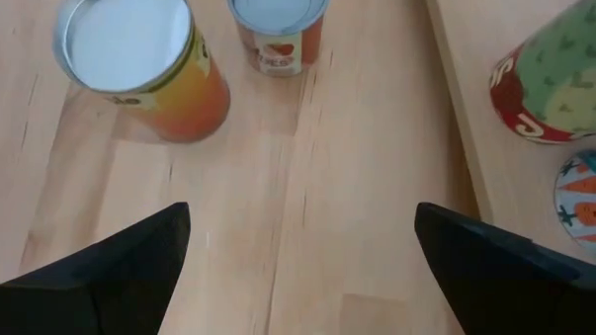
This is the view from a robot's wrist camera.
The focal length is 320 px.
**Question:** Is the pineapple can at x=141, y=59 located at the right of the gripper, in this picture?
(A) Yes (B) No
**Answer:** B

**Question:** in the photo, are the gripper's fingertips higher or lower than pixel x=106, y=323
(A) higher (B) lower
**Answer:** A

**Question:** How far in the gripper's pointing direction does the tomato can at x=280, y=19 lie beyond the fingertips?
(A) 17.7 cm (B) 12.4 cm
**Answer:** B

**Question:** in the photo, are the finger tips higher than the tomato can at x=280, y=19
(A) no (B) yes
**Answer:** A

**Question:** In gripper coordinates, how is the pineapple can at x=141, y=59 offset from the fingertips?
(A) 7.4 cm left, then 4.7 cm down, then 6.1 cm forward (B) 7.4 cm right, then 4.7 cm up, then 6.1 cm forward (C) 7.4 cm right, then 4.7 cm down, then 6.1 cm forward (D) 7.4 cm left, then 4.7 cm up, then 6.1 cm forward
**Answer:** D

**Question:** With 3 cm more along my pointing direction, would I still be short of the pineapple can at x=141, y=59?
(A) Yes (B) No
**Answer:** A

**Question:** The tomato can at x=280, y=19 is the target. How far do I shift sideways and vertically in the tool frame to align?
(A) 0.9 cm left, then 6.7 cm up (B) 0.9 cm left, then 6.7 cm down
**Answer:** A

